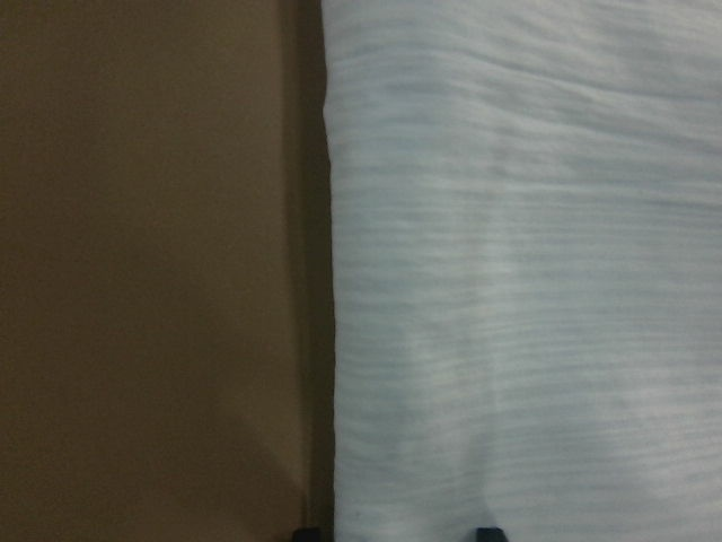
Depth estimate for the spot at pixel x=97, y=123, please. Measure in centimeters. Roughly is fine.
=> 13 centimetres or so.
Estimate how far from the lens the spot at pixel x=358, y=448 is. Measure in centimeters. Roughly is fine.
=> It's roughly 13 centimetres from the lens.
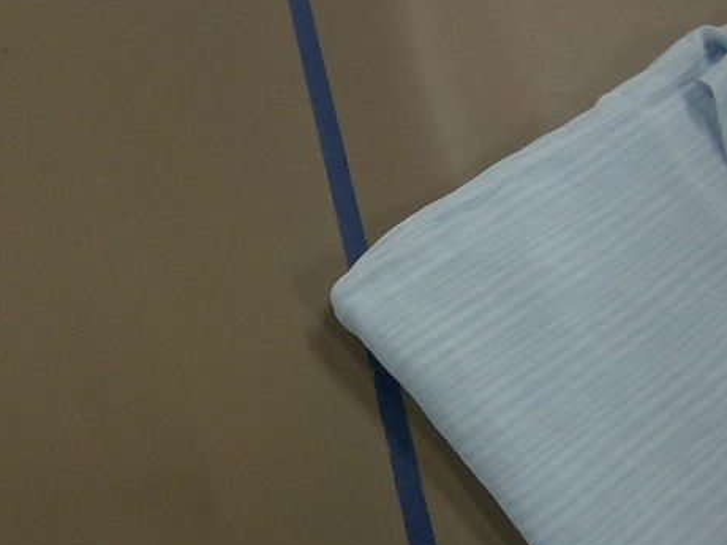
Depth estimate for the spot at pixel x=237, y=97, please. Measure in centimeters. Roughly is fine.
=> 33 centimetres or so.
Estimate how far from the lens the spot at pixel x=291, y=400 is. Measure in centimeters. Roughly is fine.
=> It's roughly 28 centimetres from the lens.
